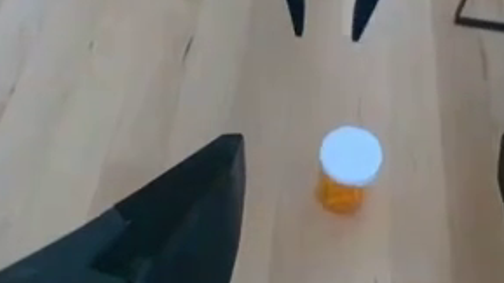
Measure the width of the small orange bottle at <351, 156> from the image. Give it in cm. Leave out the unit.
4.1
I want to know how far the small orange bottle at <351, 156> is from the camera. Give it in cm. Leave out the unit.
40.9
